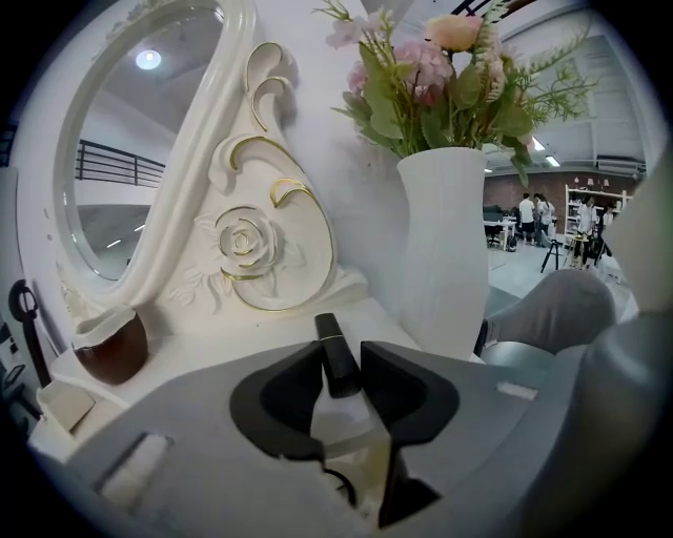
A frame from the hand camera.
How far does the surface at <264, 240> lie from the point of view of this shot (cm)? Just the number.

13.3

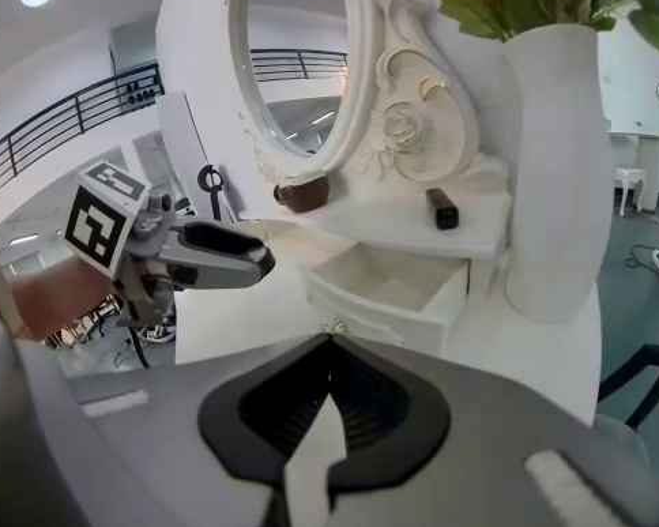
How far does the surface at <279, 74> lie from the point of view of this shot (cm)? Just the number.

324.4

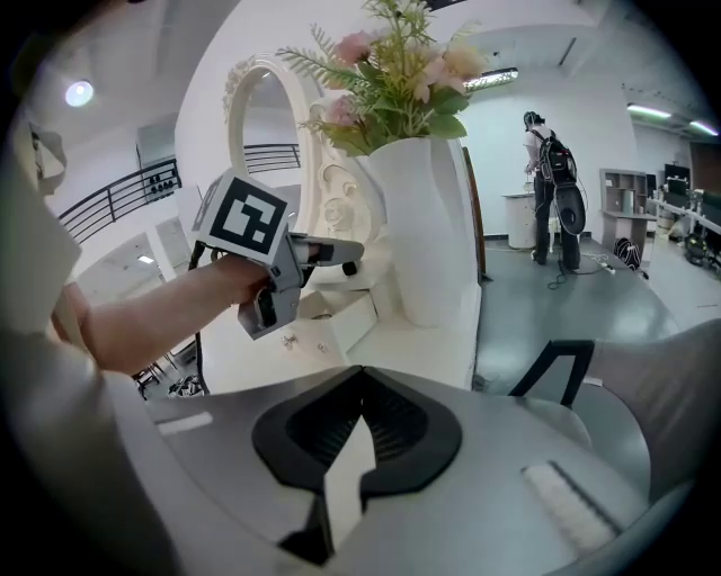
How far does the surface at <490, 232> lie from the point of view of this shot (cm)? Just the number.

238.2

